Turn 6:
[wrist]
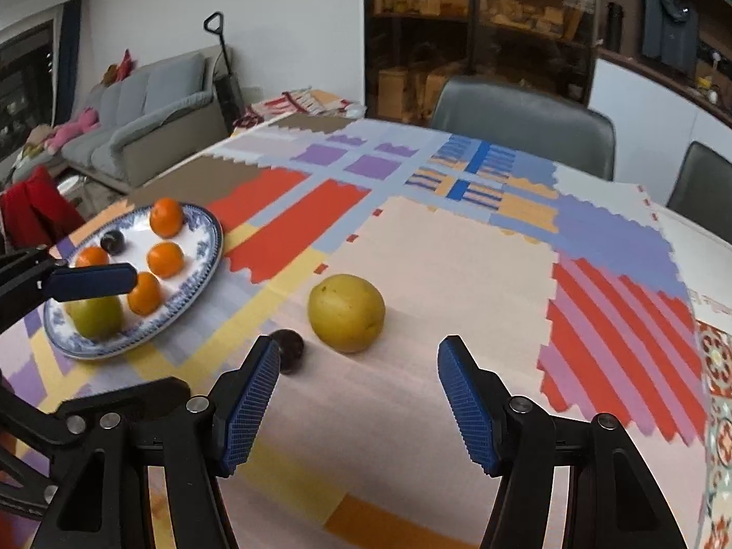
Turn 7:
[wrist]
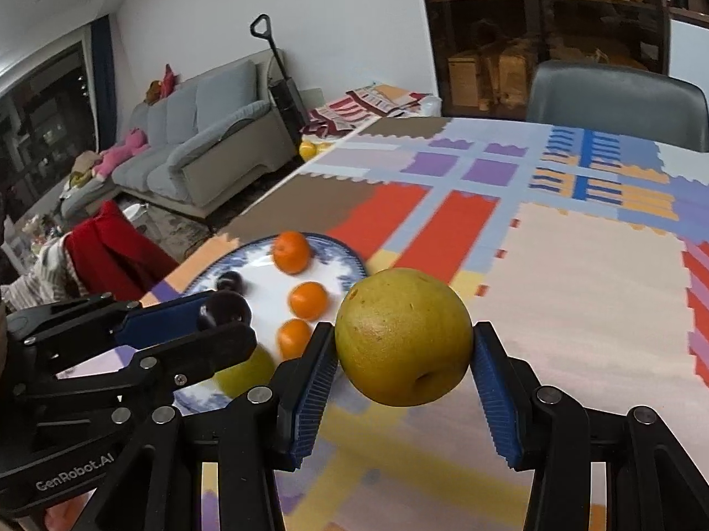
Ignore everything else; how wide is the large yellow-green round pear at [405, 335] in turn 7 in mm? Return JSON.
{"value_mm": 45}
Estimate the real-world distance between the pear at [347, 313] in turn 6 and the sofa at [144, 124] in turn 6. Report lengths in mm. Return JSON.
{"value_mm": 1855}
